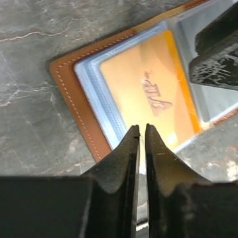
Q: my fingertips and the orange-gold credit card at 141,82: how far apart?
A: 0.041m
